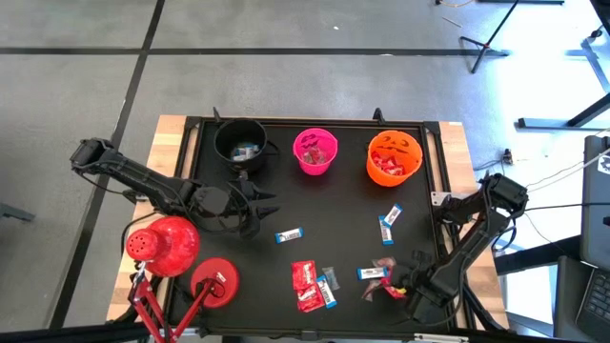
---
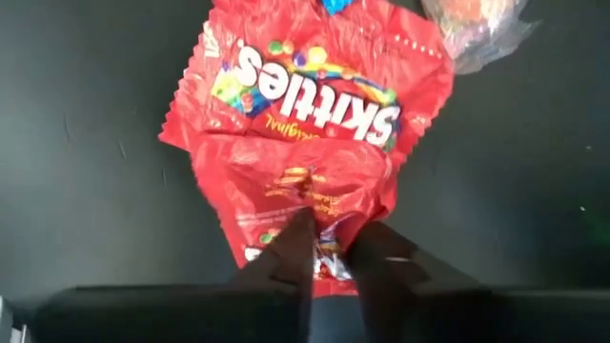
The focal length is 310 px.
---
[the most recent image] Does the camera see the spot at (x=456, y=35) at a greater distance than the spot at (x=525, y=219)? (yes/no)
No
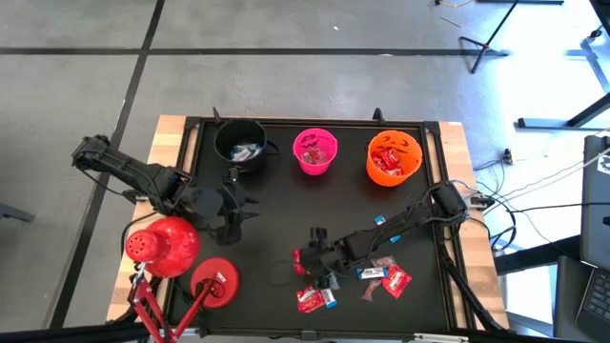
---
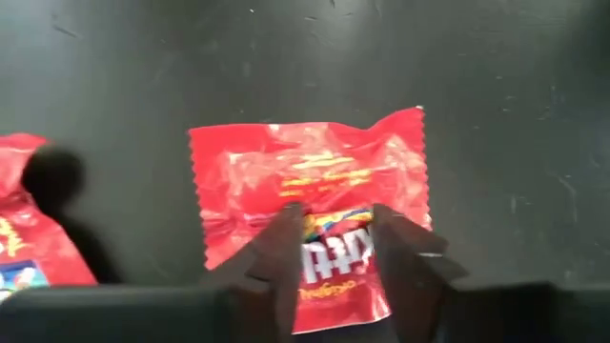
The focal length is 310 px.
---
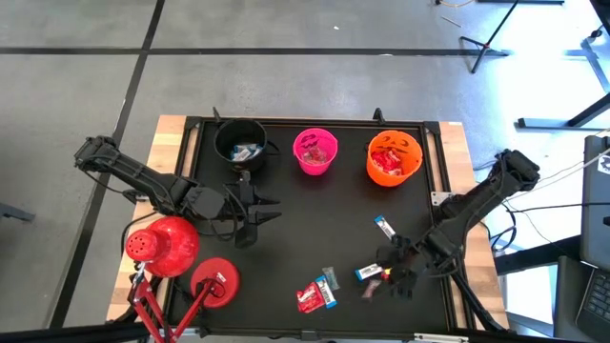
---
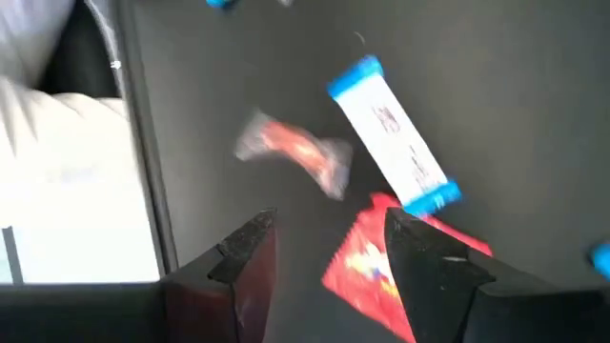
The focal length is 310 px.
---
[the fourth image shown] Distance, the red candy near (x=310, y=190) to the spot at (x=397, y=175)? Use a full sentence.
The real-world distance between the red candy near (x=310, y=190) and the spot at (x=397, y=175) is approximately 28 millimetres.
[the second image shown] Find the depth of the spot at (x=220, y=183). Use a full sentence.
The camera sees the spot at (x=220, y=183) at a depth of 100 millimetres.
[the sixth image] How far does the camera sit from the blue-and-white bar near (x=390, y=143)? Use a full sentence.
By my estimate, the blue-and-white bar near (x=390, y=143) is 177 millimetres from the camera.
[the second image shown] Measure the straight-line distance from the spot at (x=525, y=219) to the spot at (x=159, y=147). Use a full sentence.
A straight line from the spot at (x=525, y=219) to the spot at (x=159, y=147) would be 152 millimetres long.
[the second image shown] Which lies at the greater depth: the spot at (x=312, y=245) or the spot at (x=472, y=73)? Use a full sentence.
Of the pair the spot at (x=312, y=245) and the spot at (x=472, y=73), the one farther out is the spot at (x=472, y=73).
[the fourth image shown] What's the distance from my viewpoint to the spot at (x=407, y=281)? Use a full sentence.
The distance between the lens and the spot at (x=407, y=281) is 77 millimetres.
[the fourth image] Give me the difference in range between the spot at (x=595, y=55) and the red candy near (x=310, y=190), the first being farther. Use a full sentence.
How much farther the spot at (x=595, y=55) is than the red candy near (x=310, y=190) from the camera: 22 millimetres.
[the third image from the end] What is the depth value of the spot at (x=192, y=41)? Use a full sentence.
Along the camera's viewing axis, the spot at (x=192, y=41) is 99 millimetres out.
